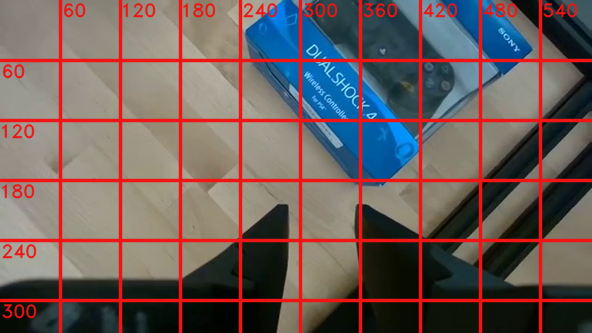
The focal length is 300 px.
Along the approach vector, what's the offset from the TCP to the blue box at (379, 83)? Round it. Roughly 17 centimetres.
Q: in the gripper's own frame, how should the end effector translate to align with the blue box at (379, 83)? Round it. Jog 6 centimetres to the right and 3 centimetres up.
